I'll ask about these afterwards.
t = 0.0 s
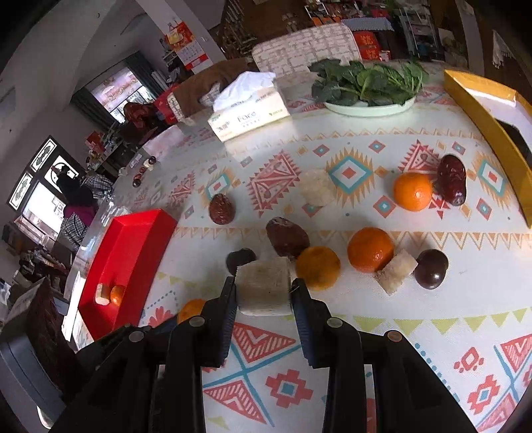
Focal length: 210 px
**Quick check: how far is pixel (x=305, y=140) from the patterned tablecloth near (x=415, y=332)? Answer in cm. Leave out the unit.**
26.1

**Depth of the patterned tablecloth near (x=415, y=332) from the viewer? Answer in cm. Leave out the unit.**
10.0

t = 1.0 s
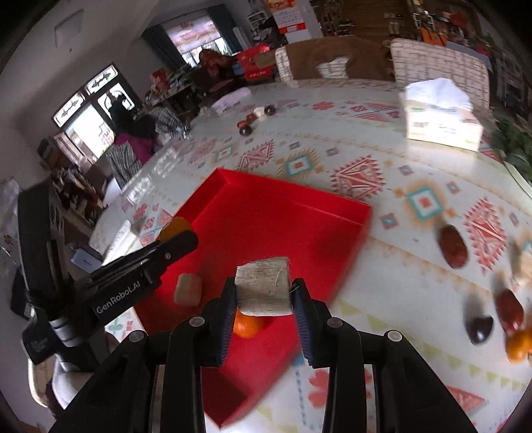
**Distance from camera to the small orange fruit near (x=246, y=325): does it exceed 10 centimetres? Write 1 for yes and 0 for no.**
1

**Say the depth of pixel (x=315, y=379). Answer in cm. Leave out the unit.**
13.4

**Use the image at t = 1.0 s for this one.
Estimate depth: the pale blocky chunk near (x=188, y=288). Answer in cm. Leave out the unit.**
20.5

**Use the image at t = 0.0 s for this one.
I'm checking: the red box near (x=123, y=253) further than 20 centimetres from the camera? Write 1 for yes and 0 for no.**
1

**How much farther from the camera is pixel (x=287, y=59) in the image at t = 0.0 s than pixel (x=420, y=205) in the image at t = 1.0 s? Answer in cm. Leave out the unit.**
40.5

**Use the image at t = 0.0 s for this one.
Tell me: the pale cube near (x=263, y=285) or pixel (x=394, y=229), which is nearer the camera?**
pale cube near (x=263, y=285)

